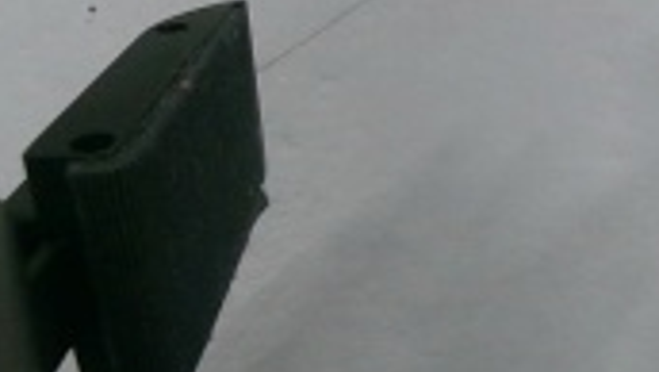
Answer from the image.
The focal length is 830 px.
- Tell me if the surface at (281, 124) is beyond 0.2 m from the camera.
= No.
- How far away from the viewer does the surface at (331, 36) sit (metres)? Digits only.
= 0.141
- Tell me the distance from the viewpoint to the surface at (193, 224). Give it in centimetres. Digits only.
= 9.1
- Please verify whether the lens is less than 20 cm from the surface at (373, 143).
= Yes.
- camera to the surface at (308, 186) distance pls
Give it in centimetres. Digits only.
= 13.0
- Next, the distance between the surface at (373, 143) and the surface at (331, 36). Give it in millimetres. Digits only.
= 22
